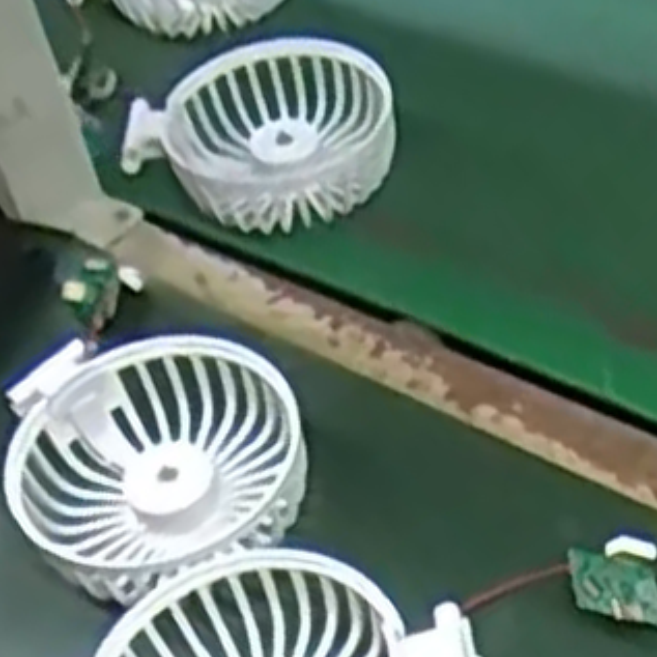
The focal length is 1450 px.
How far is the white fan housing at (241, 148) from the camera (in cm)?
57.0
